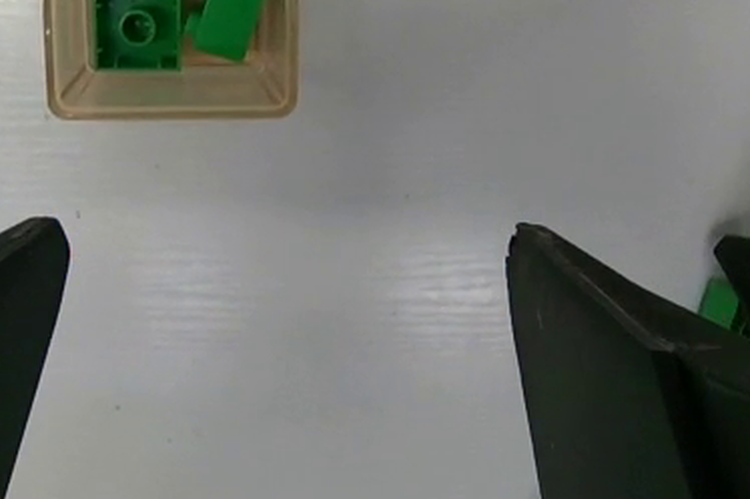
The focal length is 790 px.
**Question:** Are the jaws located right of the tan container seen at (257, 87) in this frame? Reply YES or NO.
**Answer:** YES.

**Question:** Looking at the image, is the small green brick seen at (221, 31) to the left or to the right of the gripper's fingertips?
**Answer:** Left.

